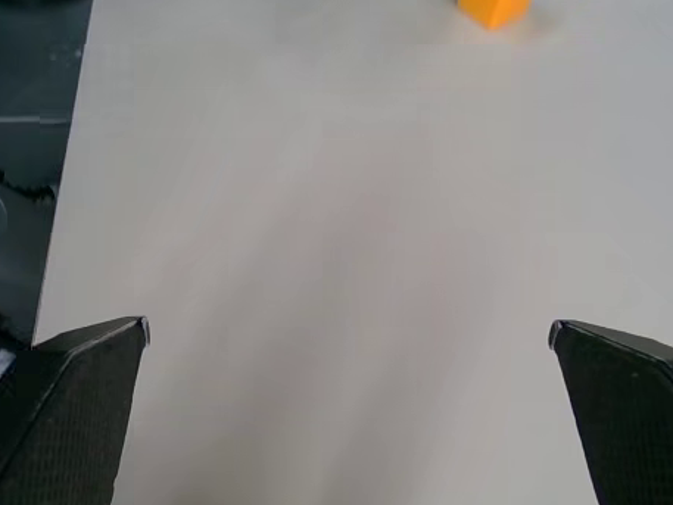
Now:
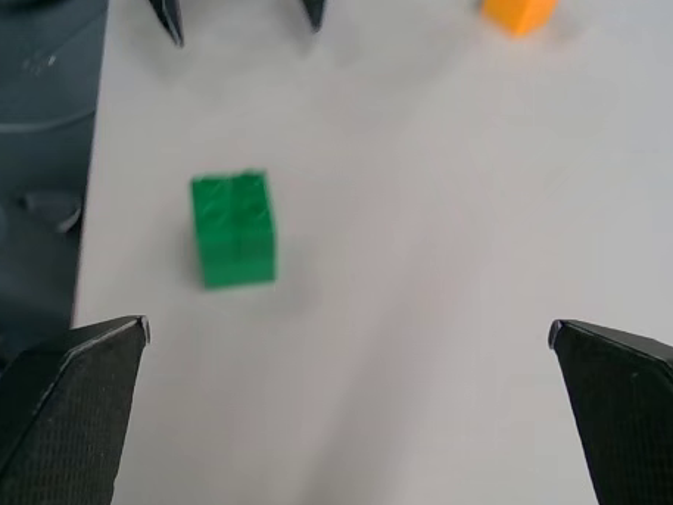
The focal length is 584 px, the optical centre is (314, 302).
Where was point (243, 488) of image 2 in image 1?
[178, 467]
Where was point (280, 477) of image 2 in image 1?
[213, 458]
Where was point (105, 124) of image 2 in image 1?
[80, 122]
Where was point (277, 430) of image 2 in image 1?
[215, 414]
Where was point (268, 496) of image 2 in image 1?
[200, 476]
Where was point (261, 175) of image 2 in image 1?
moved
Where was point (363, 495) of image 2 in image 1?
[290, 477]
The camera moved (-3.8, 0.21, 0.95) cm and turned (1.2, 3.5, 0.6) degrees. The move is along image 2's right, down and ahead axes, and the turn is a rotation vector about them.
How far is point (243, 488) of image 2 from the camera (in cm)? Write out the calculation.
Match in image 1: (178, 467)
Lens distortion: small
Without the rotation = (178, 467) rotated by (-1.2, -3.5, -0.6) degrees = (141, 485)
Disparity in x = 141 - 243 = -102 px
Pixels from centre = 141 - 314 = -173 px
Depth = (focal length * move right - pixels from centre * move ahead) / disparity = (584 * (-3.8) - (-173) * 0.95) / (-102) = (-2219.2 - (-164.35)) / (-102) = -2054.85 / (-102) = 20.1 cm
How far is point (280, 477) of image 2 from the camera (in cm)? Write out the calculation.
Match in image 1: (213, 458)
Lens distortion: small
Without the rotation = (213, 458) rotated by (-1.2, -3.5, -0.6) degrees = (177, 474)
Disparity in x = 177 - 280 = -103 px
Pixels from centre = 177 - 314 = -137 px
Depth = (focal length * move right - pixels from centre * move ahead) / disparity = (584 * (-3.8) - (-137) * 0.95) / (-103) = (-2219.2 - (-130.15)) / (-103) = -2089.05 / (-103) = 20.3 cm
